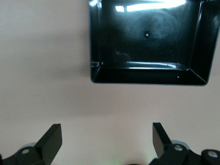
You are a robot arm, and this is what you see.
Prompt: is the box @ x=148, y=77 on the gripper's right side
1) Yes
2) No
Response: 1

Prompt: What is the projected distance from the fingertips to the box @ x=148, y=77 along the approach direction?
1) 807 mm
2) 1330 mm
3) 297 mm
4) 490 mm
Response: 3

